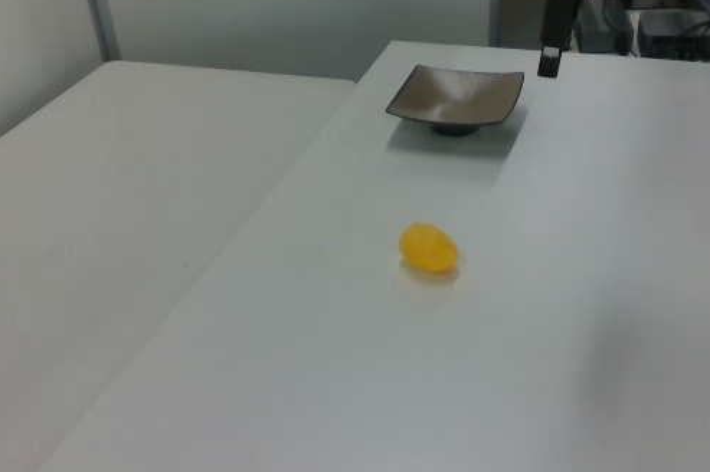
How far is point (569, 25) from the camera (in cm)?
94.2
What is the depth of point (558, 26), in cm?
103.0
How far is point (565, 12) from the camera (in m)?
0.908
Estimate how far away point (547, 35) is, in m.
0.925
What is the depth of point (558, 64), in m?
0.960
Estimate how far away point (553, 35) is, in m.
0.923
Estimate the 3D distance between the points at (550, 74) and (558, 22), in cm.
5.5
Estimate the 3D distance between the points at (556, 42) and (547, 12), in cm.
3.3
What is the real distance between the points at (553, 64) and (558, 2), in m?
0.071
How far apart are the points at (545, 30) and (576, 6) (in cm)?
5.2
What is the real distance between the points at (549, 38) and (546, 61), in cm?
3.5
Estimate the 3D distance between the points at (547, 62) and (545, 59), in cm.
0.4
